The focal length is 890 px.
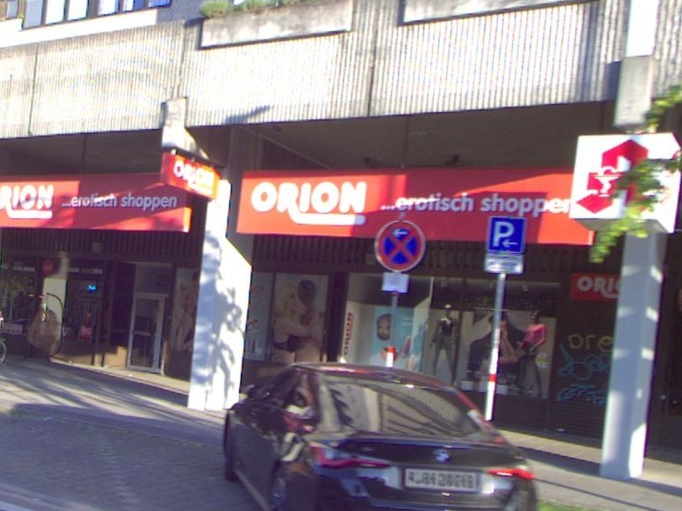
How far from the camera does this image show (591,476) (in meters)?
13.3

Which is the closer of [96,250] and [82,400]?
[82,400]

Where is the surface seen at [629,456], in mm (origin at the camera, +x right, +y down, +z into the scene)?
(3953, 2747, 13182)

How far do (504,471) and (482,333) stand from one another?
14.5 m

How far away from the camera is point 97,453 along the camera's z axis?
414 inches

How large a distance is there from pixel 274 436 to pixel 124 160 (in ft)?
46.8

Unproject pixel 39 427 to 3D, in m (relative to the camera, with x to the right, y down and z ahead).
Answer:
(-4.41, 2.41, 12.41)

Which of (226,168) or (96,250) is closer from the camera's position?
(226,168)

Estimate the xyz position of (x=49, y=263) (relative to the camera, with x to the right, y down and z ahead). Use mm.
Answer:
(-8713, 171, 25775)

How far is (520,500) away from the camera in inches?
255

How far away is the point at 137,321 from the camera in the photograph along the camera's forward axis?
83.5 feet

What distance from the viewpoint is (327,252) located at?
21.9 m

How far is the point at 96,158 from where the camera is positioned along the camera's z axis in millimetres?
20892

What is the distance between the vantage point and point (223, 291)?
16.6 meters

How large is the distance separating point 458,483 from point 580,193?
21.3 feet

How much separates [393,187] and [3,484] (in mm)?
8777

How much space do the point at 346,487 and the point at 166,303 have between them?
21420 mm

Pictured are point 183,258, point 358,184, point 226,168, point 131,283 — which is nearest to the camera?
point 358,184

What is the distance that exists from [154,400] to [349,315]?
5.83m

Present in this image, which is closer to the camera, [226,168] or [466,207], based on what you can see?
[466,207]

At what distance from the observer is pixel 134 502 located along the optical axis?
8.11m

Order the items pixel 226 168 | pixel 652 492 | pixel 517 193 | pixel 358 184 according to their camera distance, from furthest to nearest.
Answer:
pixel 226 168 → pixel 358 184 → pixel 517 193 → pixel 652 492

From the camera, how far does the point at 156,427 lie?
43.6 feet
